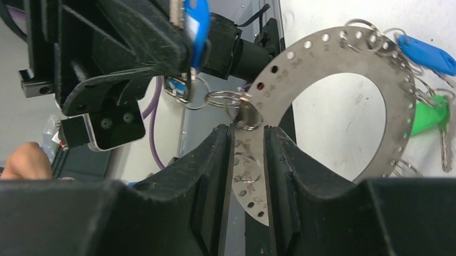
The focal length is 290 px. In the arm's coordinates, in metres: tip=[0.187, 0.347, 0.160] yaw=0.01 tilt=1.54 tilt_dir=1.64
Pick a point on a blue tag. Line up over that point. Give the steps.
Blue tag: pixel (429, 56)
Where the gripper would land: (431, 180)
Gap right in the picture ≈ 0.059 m
Gap up in the picture ≈ 0.045 m
Picture right, in the arm's axes = (cos(yaw), sin(yaw)) = (cos(0.01), sin(0.01)) = (1.000, 0.010)
Picture up, in the arm's axes = (-sin(yaw), cos(yaw)) = (-0.010, 1.000)
Move = gap right · picture right + gap up · picture up = 0.059 · (1.000, 0.010) + 0.045 · (-0.010, 1.000) = (0.059, 0.046) m
New position = tip + move = (0.187, 0.347) + (0.059, 0.046) = (0.246, 0.393) m
Length of the move = √(0.059² + 0.046²) = 0.075 m
Already lined up (within 0.02 m)? 0.075 ≥ 0.02, so no
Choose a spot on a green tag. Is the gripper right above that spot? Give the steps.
Green tag: pixel (429, 115)
Where the gripper would land: (431, 180)
Gap right in the picture ≈ 0.022 m
Gap up in the picture ≈ 0.041 m
Picture right, in the arm's axes = (cos(yaw), sin(yaw)) = (cos(0.01), sin(0.01)) = (1.000, 0.010)
Picture up, in the arm's axes = (-sin(yaw), cos(yaw)) = (-0.010, 1.000)
Move = gap right · picture right + gap up · picture up = 0.022 · (1.000, 0.010) + 0.041 · (-0.010, 1.000) = (0.022, 0.041) m
New position = tip + move = (0.187, 0.347) + (0.022, 0.041) = (0.209, 0.388) m
Length of the move = √(0.022² + 0.041²) = 0.047 m
Lined up (within 0.02 m)? 0.047 ≥ 0.02, so no
